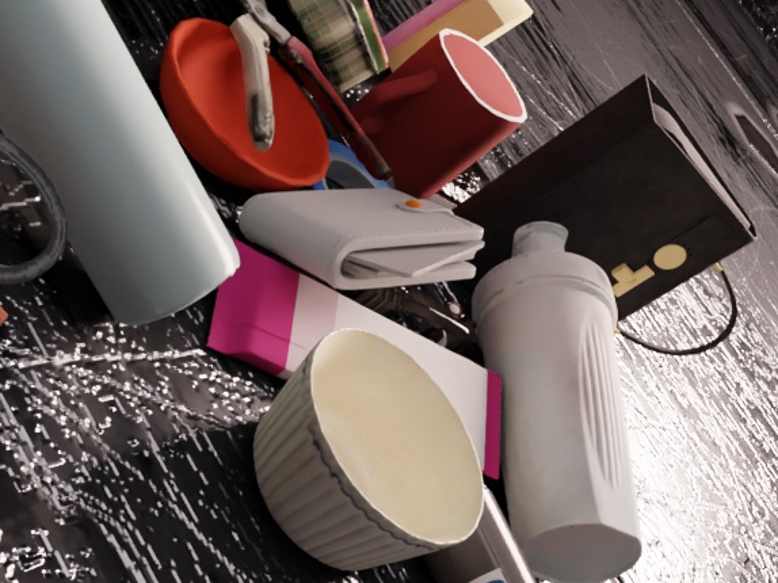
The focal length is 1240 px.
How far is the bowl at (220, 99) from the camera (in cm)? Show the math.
Edge pixels: (161, 54), (324, 175)
Physical size ≈ 12.0 cm
Size in pixels = sqrt((324 - 161)^2 + (175 - 54)^2) = 203 px
Depth = focal length * physical size / size in pixels = 1240 * 12.0 / 203 = 73.3 cm
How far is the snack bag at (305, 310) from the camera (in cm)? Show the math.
Edge pixels: (217, 291), (501, 421)
Physical size ≈ 17.1 cm
Size in pixels = sqrt((501 - 217)^2 + (421 - 291)^2) = 312 px
Depth = focal length * physical size / size in pixels = 1240 * 17.1 / 312 = 68.0 cm
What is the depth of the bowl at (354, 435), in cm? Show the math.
Edge pixels: (359, 329), (359, 572)
Physical size ≈ 11.6 cm
Size in pixels = 572 - 329 = 243 px
Depth = focal length * physical size / size in pixels = 1240 * 11.6 / 243 = 59.2 cm
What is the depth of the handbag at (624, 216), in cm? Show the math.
Edge pixels: (553, 136), (703, 352)
Physical size ≈ 18.7 cm
Size in pixels = sqrt((703 - 553)^2 + (352 - 136)^2) = 263 px
Depth = focal length * physical size / size in pixels = 1240 * 18.7 / 263 = 88.2 cm
